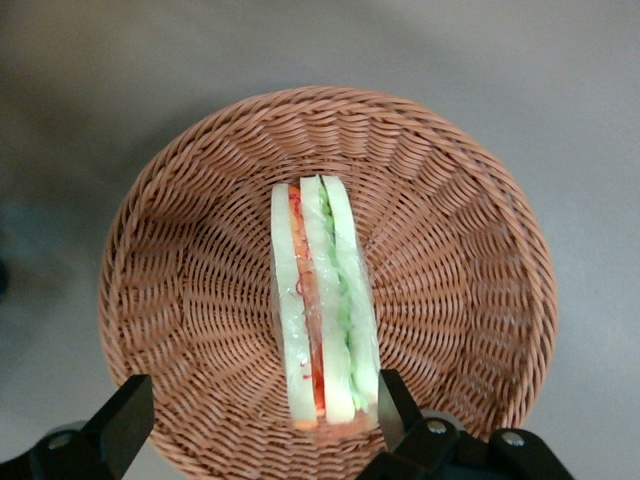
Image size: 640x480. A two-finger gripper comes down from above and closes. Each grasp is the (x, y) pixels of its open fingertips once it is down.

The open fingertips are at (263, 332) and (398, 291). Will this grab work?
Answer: Yes

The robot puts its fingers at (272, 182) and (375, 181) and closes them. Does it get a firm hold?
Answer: No

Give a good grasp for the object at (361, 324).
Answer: [[269, 311], [391, 294]]

